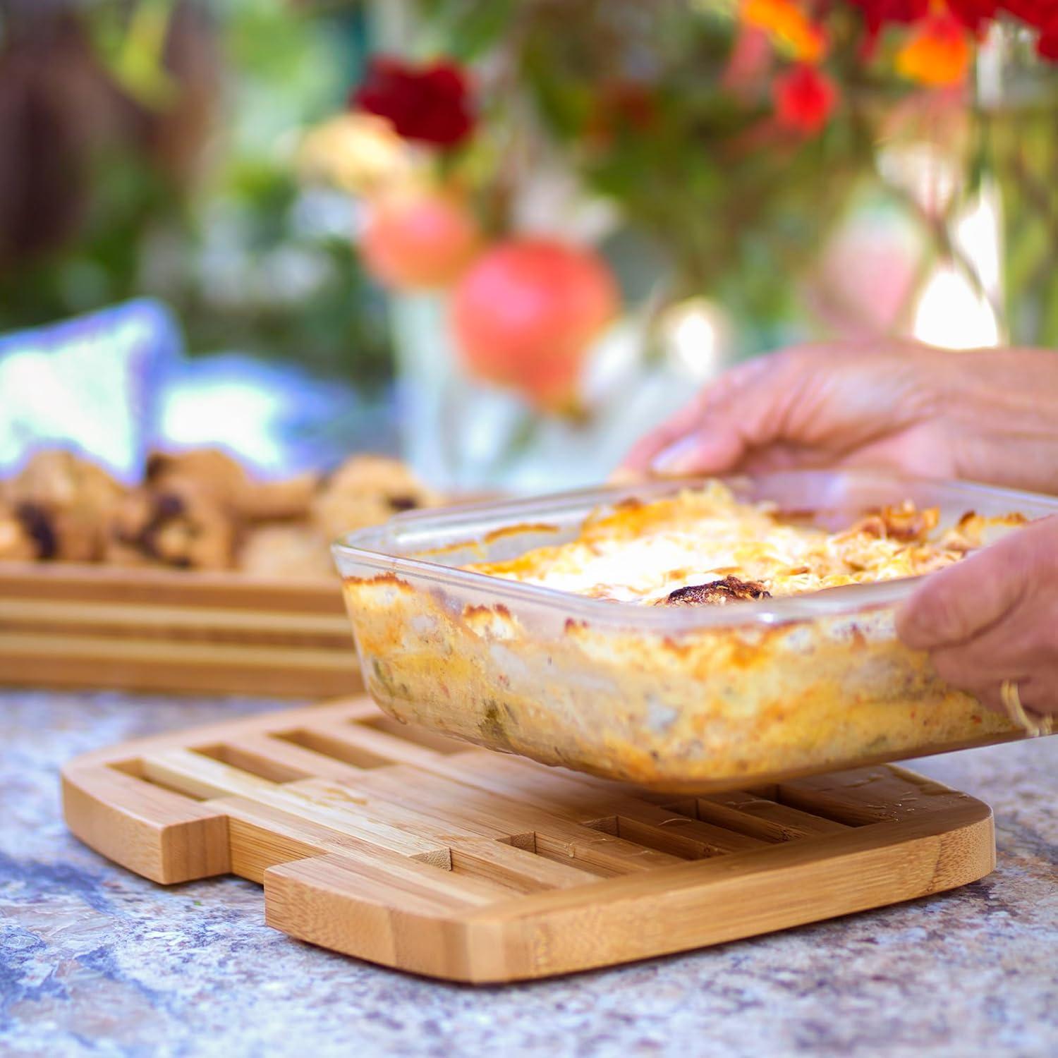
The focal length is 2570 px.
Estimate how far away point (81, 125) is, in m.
1.844
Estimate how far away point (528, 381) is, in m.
1.279
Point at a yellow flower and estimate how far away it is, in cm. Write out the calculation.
Pixel: (355, 152)
Endpoints: (300, 148), (410, 158)
Apparent size = √((410 − 300)² + (158 − 148)²) = 110 px
Physical size ≈ 6.1 cm
Depth = focal length × physical size ÷ apparent size = 2570 × 6.1 ÷ 110 = 142.5 cm
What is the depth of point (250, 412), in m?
1.761
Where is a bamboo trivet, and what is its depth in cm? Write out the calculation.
Pixel: (507, 846)
Endpoints: (69, 814), (983, 871)
Apparent size = √((983 − 69)² + (871 − 814)²) = 916 px
Physical size ≈ 26.8 cm
Depth = focal length × physical size ÷ apparent size = 2570 × 26.8 ÷ 916 = 75.2 cm
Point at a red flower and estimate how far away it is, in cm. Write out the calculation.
Pixel: (418, 99)
Endpoints: (364, 80), (473, 122)
Apparent size = √((473 − 364)² + (122 − 80)²) = 117 px
Physical size ≈ 5.2 cm
Depth = focal length × physical size ÷ apparent size = 2570 × 5.2 ÷ 117 = 114.2 cm
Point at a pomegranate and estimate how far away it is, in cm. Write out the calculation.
Pixel: (532, 317)
Endpoints: (499, 382), (568, 245)
Apparent size = √((568 − 499)² + (382 − 245)²) = 153 px
Physical size ≈ 7.5 cm
Depth = focal length × physical size ÷ apparent size = 2570 × 7.5 ÷ 153 = 126.0 cm
